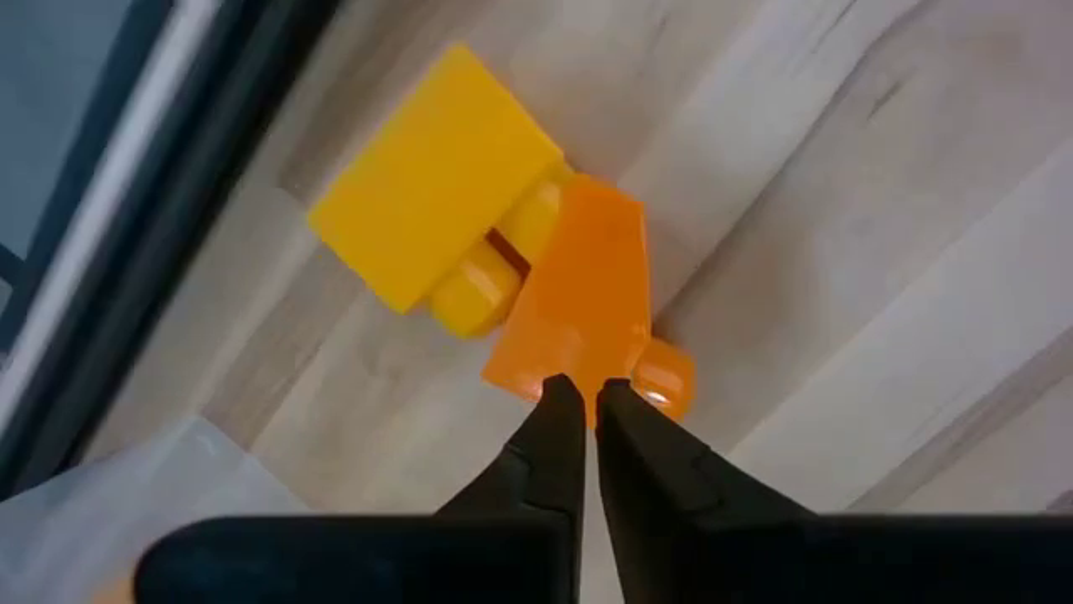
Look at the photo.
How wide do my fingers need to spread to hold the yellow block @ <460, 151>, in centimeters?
3.7

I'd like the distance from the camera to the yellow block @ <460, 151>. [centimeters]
13.6

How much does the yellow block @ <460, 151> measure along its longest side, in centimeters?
6.2

